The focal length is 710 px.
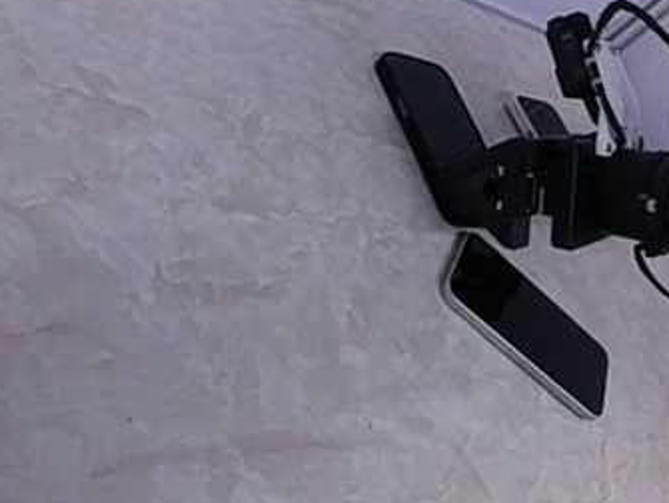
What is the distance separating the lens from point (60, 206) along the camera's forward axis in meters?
0.31

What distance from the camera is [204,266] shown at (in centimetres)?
34.2

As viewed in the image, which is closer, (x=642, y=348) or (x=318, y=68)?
(x=318, y=68)

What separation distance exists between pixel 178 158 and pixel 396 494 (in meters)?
0.20

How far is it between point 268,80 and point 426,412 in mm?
227

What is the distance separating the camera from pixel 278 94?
17.36 inches

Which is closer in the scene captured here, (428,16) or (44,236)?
(44,236)

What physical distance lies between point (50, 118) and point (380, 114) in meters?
0.24

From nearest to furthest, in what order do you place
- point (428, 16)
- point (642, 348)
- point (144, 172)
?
point (144, 172), point (642, 348), point (428, 16)

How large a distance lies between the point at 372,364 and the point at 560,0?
608 mm

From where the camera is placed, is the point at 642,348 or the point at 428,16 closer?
the point at 642,348

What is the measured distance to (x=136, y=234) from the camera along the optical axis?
0.33 m

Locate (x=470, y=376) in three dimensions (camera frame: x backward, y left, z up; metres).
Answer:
(-0.409, -0.080, -0.074)

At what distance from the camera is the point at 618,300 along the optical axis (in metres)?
0.56

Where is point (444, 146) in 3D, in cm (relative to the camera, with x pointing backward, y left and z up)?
(-49.9, -7.8, 7.5)

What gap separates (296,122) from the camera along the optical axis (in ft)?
1.44

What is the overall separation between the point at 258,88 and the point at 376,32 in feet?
0.53

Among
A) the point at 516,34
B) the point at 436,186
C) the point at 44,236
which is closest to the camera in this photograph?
the point at 44,236

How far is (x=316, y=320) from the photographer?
1.199ft

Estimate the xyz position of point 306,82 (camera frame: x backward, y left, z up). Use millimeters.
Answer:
(-465, 20, 113)

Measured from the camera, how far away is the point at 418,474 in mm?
350

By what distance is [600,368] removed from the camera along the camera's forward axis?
47.8 centimetres

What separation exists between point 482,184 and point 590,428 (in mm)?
184
